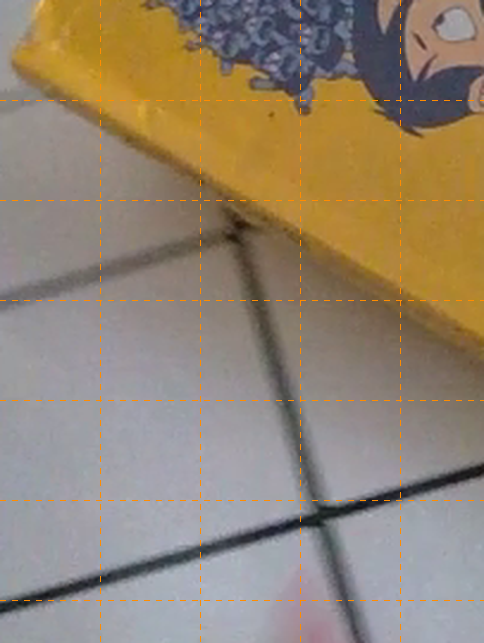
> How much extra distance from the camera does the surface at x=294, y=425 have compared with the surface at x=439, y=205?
Approximately 0.034 meters.
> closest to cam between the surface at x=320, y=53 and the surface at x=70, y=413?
The surface at x=320, y=53.
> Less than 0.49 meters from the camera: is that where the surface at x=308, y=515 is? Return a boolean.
True
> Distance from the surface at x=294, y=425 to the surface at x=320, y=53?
Approximately 0.094 meters.
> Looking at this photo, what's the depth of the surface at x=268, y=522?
Approximately 0.233 meters.
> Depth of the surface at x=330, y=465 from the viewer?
Approximately 0.239 meters.
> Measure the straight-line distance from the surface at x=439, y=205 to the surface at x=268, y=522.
Approximately 0.087 meters.
